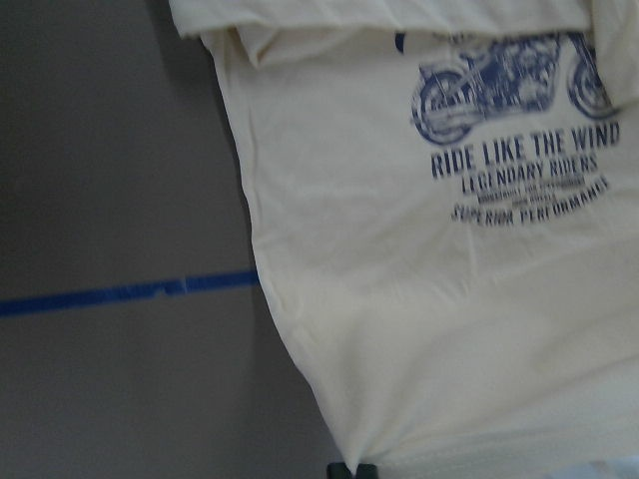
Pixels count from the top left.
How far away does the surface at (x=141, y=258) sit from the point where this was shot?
0.324 m
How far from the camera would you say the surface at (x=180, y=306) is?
0.334 m
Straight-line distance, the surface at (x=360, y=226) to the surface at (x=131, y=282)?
0.177 m
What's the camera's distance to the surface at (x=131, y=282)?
0.325 m
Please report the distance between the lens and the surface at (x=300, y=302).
0.355 m
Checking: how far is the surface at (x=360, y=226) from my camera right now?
0.373 m
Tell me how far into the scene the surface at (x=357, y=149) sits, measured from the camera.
0.357 m
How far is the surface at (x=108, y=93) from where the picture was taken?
0.304 m
